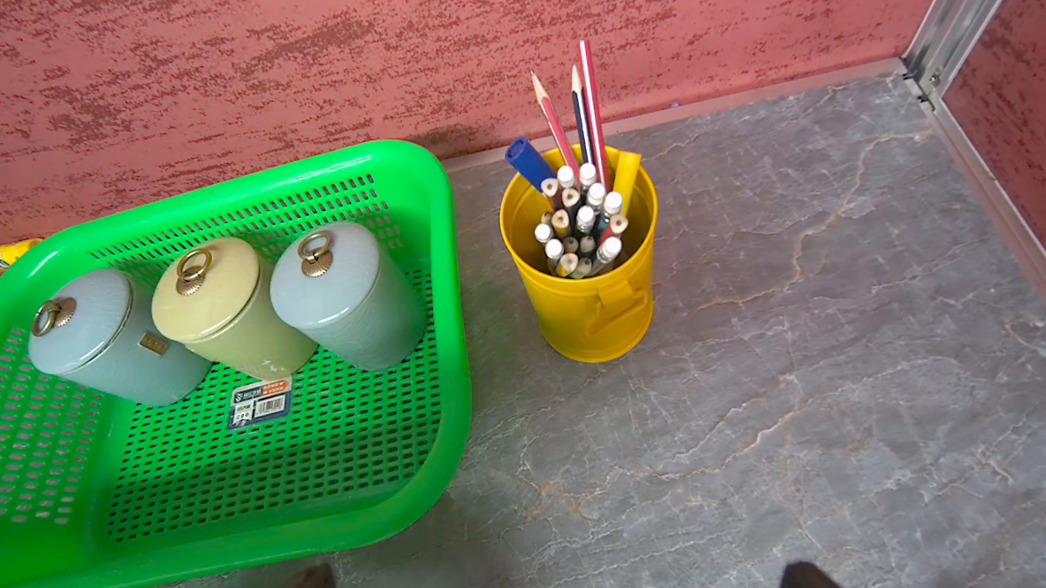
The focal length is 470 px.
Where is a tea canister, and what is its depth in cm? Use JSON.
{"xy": [94, 343], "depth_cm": 33.0}
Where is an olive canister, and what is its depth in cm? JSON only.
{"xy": [210, 300], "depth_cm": 32.2}
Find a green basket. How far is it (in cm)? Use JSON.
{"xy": [80, 494], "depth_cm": 37.0}
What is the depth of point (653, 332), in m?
0.36
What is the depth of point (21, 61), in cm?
37.3
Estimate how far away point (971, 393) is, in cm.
30.3
